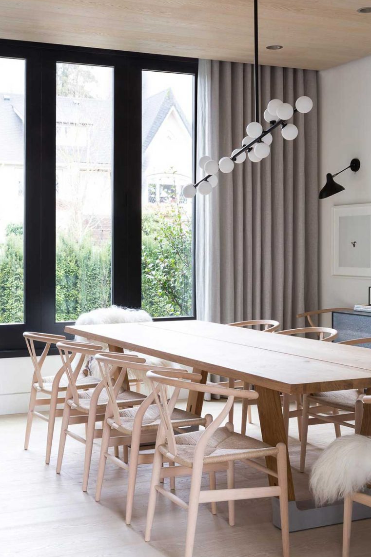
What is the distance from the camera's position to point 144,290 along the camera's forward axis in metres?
5.79

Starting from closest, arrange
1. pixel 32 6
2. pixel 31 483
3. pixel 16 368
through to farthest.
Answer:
pixel 31 483, pixel 32 6, pixel 16 368

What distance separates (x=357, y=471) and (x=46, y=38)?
390 cm

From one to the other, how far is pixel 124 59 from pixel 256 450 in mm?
3866

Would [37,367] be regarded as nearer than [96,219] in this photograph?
Yes

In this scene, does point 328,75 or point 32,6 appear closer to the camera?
point 32,6

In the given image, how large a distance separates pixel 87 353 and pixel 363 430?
1.33 m

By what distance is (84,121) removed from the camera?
555 cm

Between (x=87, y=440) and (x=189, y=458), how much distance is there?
1007 millimetres

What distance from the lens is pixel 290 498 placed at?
9.88ft

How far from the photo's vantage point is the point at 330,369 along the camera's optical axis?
9.45 feet

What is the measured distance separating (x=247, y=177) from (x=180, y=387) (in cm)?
358

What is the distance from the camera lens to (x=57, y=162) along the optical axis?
5.48m

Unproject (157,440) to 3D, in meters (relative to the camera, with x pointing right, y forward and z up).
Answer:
(-0.11, 2.81, -0.64)

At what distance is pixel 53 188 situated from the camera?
545cm

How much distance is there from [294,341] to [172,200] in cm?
241

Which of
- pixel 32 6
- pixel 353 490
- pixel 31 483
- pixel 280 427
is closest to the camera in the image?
pixel 353 490

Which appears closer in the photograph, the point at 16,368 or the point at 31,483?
the point at 31,483

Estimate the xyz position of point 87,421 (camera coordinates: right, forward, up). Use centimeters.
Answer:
(-51, 369, -74)

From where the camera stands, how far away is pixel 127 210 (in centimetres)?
569

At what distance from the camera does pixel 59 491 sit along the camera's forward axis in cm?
352

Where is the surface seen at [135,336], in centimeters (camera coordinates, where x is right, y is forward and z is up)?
(-28, 398, -33)

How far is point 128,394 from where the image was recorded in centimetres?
383
